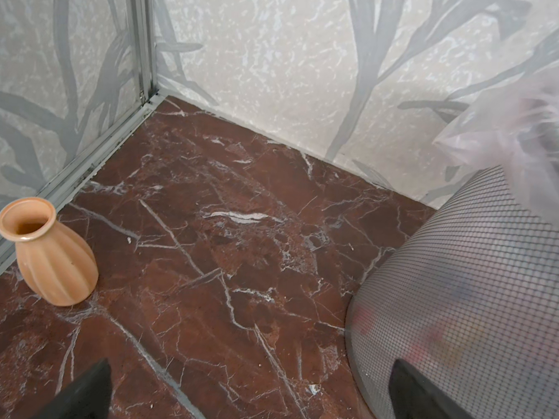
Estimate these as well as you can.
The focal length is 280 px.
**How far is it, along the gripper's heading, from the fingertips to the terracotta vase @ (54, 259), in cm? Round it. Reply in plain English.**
Ignoring sideways offset, the terracotta vase @ (54, 259) is ahead of the fingertips along the gripper's axis by 14 cm.

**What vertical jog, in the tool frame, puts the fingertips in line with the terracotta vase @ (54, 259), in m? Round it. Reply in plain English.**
For the arm to point straight at the terracotta vase @ (54, 259), its up/down shift in the tool frame is 0.05 m down.

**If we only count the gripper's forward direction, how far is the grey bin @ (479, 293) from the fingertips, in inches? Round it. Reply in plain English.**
The axial distance from the jaws to the grey bin @ (479, 293) is 3 in.

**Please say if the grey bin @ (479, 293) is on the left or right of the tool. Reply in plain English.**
The lateral correction needed for the grey bin @ (479, 293) is to the right.

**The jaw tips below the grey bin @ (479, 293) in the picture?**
Yes.

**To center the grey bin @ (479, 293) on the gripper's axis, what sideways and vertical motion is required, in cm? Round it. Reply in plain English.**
The sideways and vertical offset from the gripper's axis to the grey bin @ (479, 293) is 16 cm right and 4 cm down.

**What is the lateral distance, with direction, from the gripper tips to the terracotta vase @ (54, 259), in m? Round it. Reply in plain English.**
Measured sideways from the fingers, the position of the terracotta vase @ (54, 259) is 0.17 m left.

